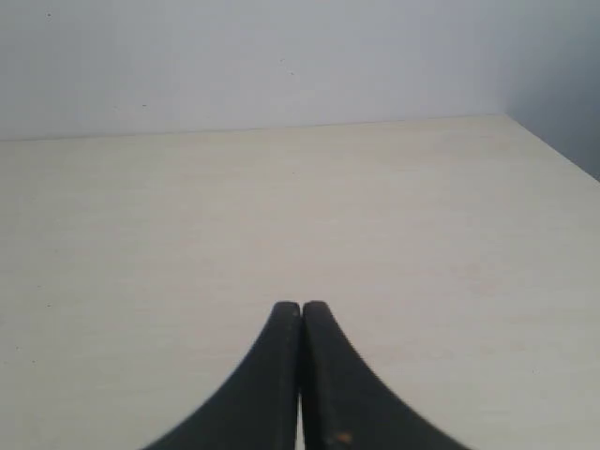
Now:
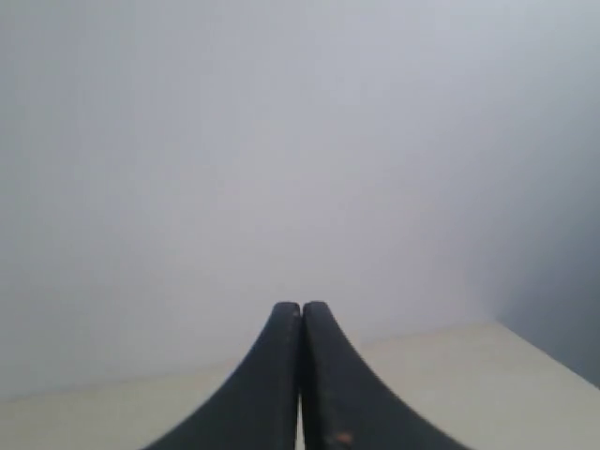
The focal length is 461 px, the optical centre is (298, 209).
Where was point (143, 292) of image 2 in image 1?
[120, 40]
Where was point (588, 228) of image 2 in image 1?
out of view
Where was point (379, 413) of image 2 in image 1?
on the gripper
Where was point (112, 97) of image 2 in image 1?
out of view
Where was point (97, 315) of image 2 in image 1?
[70, 63]
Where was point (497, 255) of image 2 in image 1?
[521, 37]
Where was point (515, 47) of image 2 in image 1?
out of view
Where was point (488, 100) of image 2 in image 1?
out of view
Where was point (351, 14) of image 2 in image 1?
out of view
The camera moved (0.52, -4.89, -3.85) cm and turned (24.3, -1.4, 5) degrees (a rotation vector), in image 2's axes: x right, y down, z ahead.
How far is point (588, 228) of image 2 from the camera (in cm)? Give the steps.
In image 1: out of view, so can't triangulate
Estimated depth ≈ 70.9 cm
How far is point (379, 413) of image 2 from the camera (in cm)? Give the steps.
In image 1: it moves with the camera, so can't triangulate
Estimated depth ≈ 7.0 cm
